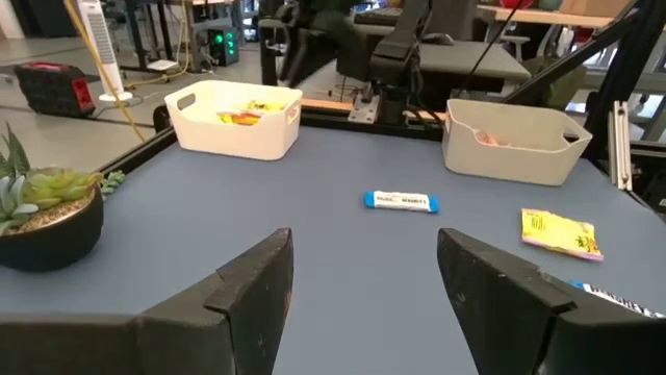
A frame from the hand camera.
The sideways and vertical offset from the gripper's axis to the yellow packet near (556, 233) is 0.242 m right and 0.122 m down.
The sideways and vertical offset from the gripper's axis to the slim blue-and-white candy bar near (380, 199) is 0.046 m right and 0.103 m down.
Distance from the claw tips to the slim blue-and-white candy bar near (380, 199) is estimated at 0.329 m.
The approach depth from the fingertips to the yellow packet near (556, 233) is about 0.249 m.
